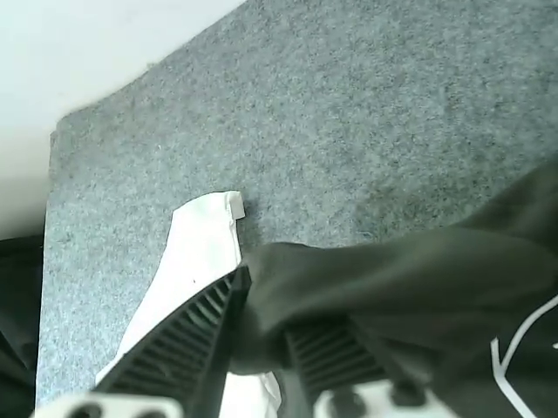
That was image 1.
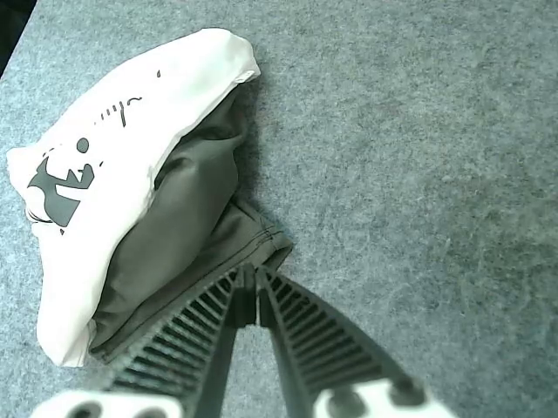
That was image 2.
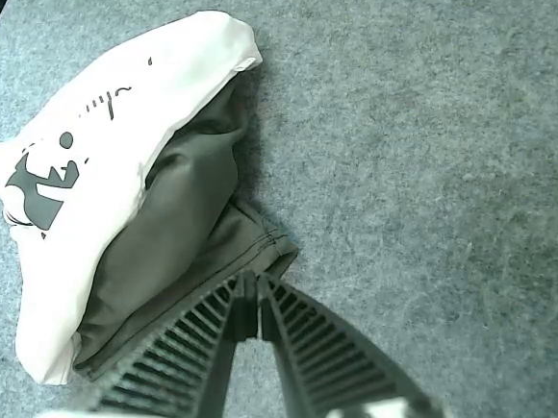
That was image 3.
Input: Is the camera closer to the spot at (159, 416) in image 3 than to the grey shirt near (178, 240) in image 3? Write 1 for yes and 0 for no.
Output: 1
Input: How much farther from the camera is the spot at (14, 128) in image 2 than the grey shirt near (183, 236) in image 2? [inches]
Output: 4.9in.
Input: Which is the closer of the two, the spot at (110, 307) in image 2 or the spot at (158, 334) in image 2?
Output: The spot at (158, 334) in image 2.
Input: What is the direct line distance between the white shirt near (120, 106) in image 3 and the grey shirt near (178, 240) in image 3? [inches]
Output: 3.5in.
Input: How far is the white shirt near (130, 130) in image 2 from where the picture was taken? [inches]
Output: 10.2in.
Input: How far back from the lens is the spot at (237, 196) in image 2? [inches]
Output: 11.6in.
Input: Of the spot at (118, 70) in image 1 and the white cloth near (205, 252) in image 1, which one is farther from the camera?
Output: The spot at (118, 70) in image 1.
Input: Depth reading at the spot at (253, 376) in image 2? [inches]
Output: 10.6in.
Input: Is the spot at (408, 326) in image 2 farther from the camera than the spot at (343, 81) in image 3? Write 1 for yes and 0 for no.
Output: 0
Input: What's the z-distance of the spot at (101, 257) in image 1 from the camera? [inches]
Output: 15.6in.
